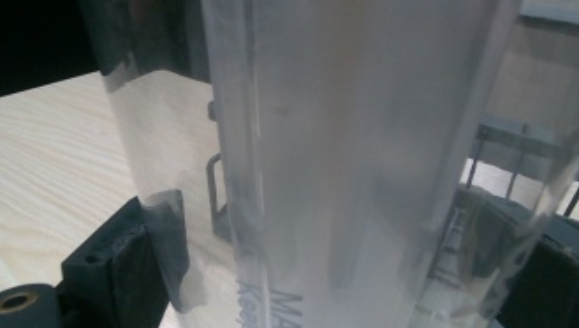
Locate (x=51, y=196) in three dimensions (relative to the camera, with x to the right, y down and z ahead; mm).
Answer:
(-198, 27, 314)

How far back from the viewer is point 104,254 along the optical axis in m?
0.065

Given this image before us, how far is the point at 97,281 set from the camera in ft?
0.204

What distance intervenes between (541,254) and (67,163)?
1.268 feet

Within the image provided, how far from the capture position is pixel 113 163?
0.362m

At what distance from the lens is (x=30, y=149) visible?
37.9 centimetres

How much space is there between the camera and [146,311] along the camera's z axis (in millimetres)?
73

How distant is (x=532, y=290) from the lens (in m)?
0.072

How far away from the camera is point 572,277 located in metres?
0.064

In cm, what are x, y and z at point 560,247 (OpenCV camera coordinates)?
(4.9, 1.5, 6.8)

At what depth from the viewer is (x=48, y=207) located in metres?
0.301

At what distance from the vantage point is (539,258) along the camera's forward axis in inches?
2.79

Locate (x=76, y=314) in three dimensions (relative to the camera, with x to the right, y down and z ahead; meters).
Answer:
(-0.035, 0.025, 0.062)

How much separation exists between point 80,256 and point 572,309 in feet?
0.278
